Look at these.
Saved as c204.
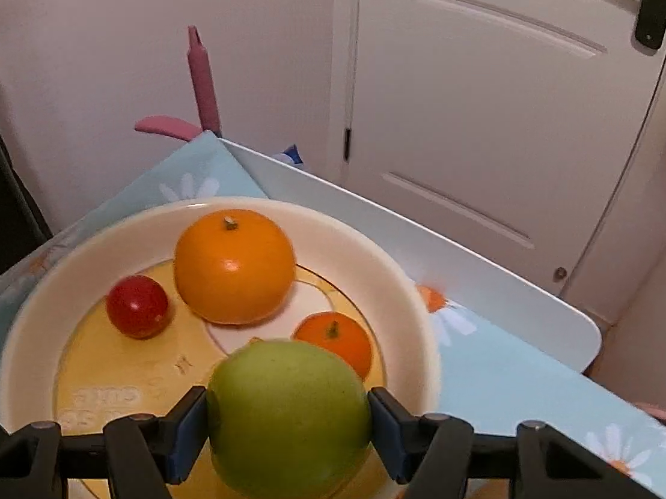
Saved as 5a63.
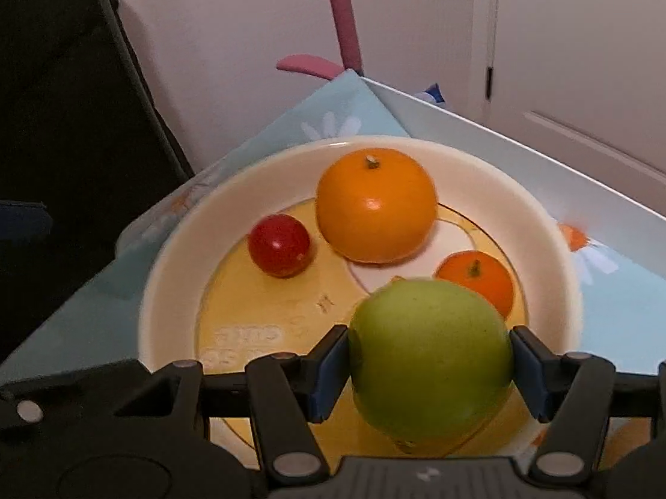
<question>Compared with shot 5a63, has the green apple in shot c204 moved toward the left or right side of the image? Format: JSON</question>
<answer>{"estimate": "left"}</answer>
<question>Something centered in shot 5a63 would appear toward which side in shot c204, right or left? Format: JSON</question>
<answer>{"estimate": "left"}</answer>
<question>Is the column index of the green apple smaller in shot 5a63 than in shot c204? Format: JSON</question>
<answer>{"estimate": "no"}</answer>
